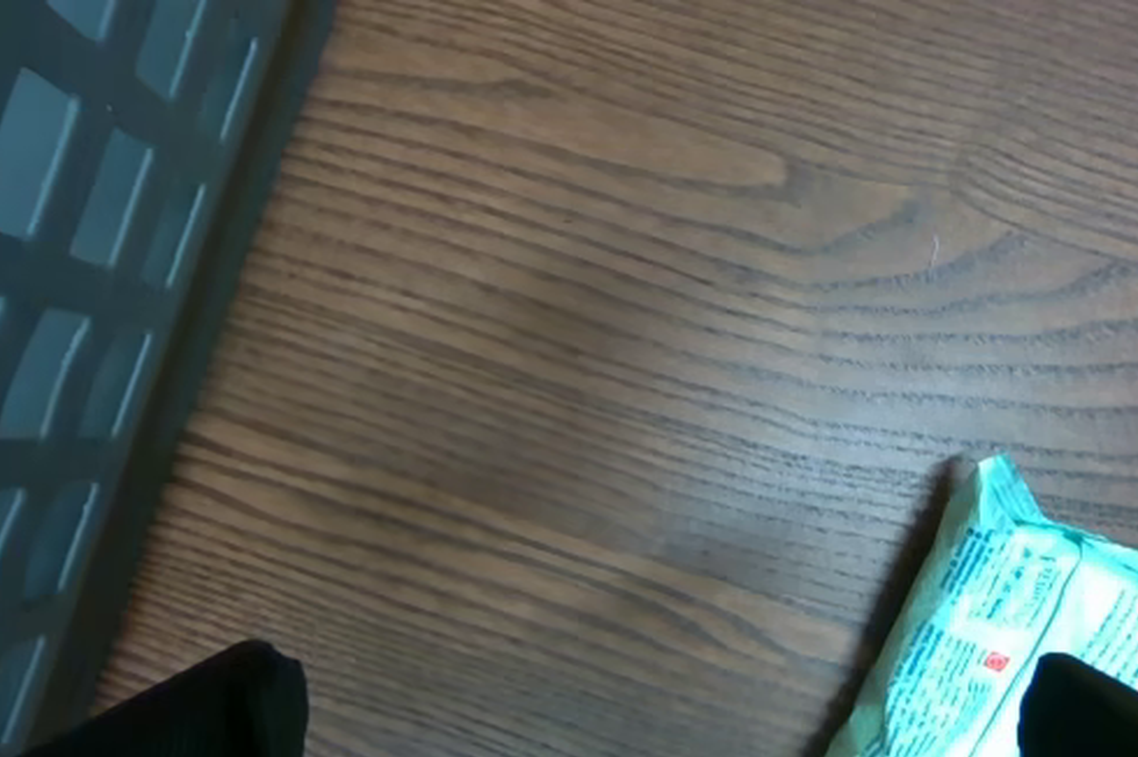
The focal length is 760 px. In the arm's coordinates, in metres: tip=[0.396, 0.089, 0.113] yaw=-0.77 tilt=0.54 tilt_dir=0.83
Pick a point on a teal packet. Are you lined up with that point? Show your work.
Teal packet: at (1032, 590)
Going straight down, the gripper lands at: (657, 573)
Error right in the image ≈ 0.091 m
Error up in the image ≈ 0.000 m
Image right, in the arm's axes = (cos(yaw), sin(yaw)) = (cos(-0.77), sin(-0.77)) = (0.718, -0.696)
Image up, in the arm's axes = (-sin(yaw), cos(yaw)) = (0.696, 0.718)
Move = error right × image right + error up × image up = 0.091 × (0.718, -0.696) + 0.000 × (0.696, 0.718) = (0.065, -0.063) m
New position = tip + move = (0.396, 0.089) + (0.065, -0.063) = (0.461, 0.026) m
Length of the move = √(0.065² + (-0.063)²) = 0.091 m
Lined up (within 0.02 m)? 0.091 ≥ 0.02, so no
